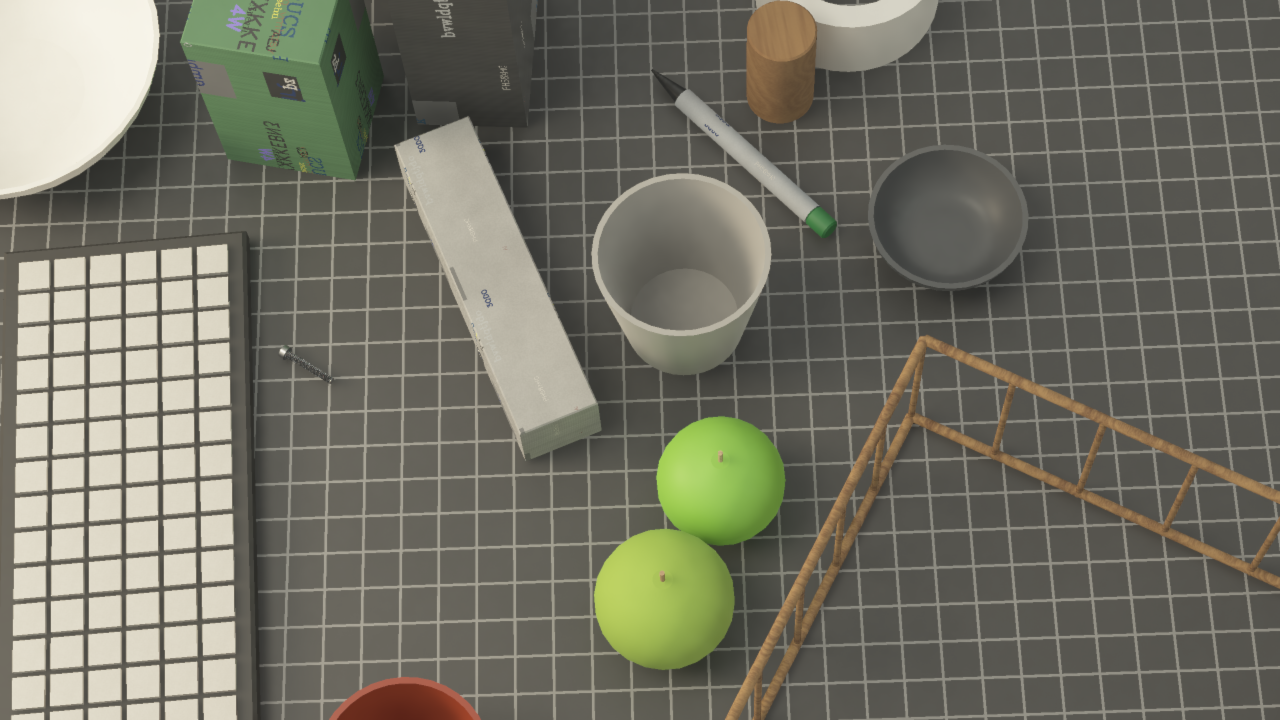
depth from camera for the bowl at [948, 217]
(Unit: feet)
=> ~4.4 feet
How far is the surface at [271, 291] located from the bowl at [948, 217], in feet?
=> ~1.2 feet
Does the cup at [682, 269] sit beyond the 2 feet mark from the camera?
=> yes
